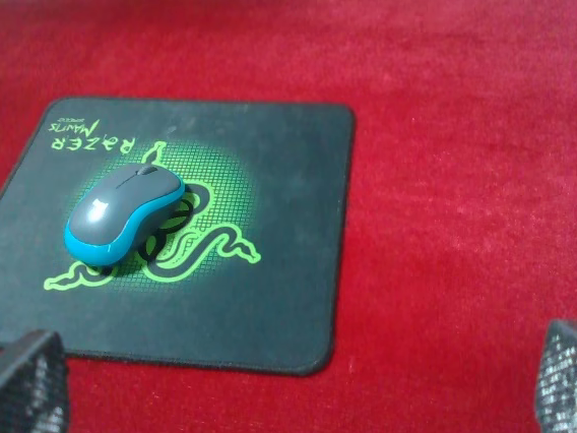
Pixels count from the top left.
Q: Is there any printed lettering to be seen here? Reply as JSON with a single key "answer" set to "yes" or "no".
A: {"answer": "yes"}
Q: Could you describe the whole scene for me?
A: A grey and blue computer mouse rests on a dark Razer mouse pad with a bright green snake-like logo. The pad lies on a red, fabric-like surface that is otherwise bare. Two grey, textured gripper fingers show at the lower left and right edges.
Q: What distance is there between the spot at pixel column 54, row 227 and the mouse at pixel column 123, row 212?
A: About 3.2 inches
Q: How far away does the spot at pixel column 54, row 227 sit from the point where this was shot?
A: About 18.0 inches
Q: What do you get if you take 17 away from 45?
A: 28
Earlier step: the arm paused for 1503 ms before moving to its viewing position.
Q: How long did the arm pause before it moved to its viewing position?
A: It paused for 1503 ms.
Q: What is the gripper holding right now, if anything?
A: Nothing.
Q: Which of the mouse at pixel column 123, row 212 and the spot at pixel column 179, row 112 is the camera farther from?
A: The spot at pixel column 179, row 112
